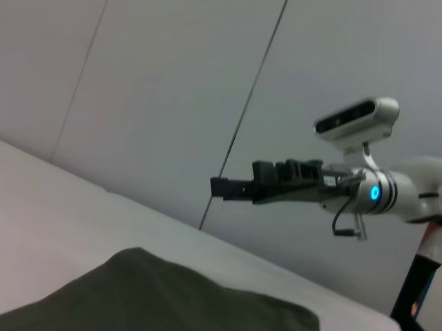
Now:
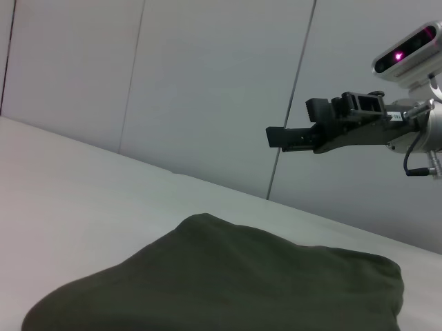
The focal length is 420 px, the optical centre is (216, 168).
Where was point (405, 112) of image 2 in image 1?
[339, 178]
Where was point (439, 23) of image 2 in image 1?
[378, 100]
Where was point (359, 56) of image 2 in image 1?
[302, 106]
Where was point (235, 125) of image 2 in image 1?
[178, 152]
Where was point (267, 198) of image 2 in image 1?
[200, 227]
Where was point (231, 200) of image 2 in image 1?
[164, 228]
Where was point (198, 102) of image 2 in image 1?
[143, 124]
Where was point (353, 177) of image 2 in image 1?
[284, 218]
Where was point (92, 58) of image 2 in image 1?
[36, 61]
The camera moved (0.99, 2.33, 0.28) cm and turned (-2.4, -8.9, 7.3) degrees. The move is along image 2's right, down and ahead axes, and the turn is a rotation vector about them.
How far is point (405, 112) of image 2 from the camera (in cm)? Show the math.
Match in image 1: (339, 178)
Lens distortion: small
Without the rotation = (339, 178) rotated by (2.4, 8.9, -7.3) degrees = (413, 139)
Parallax in y = 139 - 112 = 27 px
Pixels from centre = 139 - 168 = -29 px
Depth = (focal length * move down - pixels from centre * move ahead) / parallax = (420 * 2.33 - (-29) * 0.28) / 27 = (978.6 - (-8.12)) / 27 = 986.72 / 27 = 36.5 cm
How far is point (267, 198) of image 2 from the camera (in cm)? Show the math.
Match in image 1: (200, 227)
Lens distortion: small
Without the rotation = (200, 227) rotated by (2.4, 8.9, -7.3) degrees = (272, 207)
Parallax in y = 207 - 198 = 9 px, too small to triangulate
Depth ~ 88.3 cm
